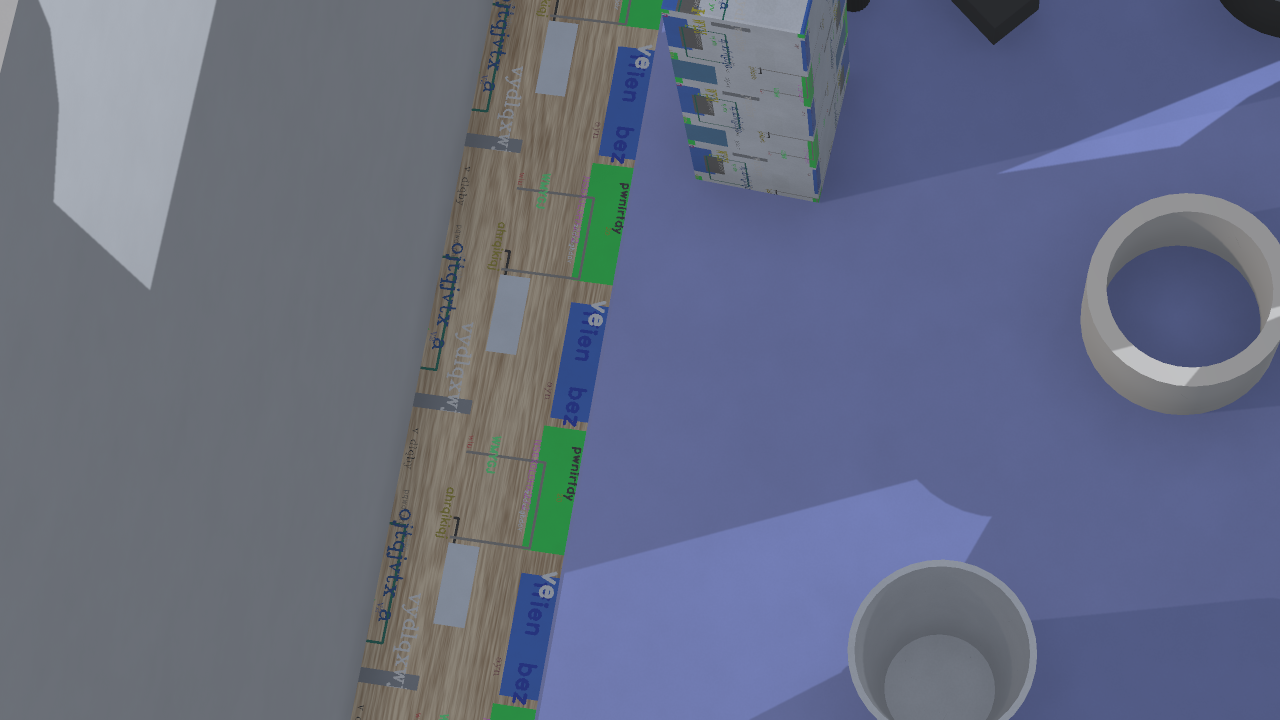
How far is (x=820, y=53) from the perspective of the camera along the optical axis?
123.0 cm

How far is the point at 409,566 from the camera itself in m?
2.19

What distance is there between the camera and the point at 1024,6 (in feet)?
4.44

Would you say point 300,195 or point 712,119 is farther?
point 300,195

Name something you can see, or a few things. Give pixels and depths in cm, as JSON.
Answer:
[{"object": "box", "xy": [760, 89], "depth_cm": 122.8}]

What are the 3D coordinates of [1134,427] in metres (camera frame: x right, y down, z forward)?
(0.234, 0.032, 1.305)

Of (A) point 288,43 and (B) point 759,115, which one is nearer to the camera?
(B) point 759,115

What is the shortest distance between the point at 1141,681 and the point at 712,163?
31.9cm

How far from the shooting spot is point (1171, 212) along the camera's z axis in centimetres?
128.5

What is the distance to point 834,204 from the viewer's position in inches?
53.23

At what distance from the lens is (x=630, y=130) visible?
89.89 inches

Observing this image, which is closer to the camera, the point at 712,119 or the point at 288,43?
the point at 712,119

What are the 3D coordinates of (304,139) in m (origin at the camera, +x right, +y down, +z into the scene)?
(-0.219, -0.144, 1.799)

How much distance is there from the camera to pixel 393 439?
2.18 meters

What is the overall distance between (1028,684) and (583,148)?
116.5 centimetres

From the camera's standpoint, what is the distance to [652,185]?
4.474 ft

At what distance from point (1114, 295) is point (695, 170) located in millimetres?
212

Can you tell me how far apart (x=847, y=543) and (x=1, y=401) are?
1.348ft
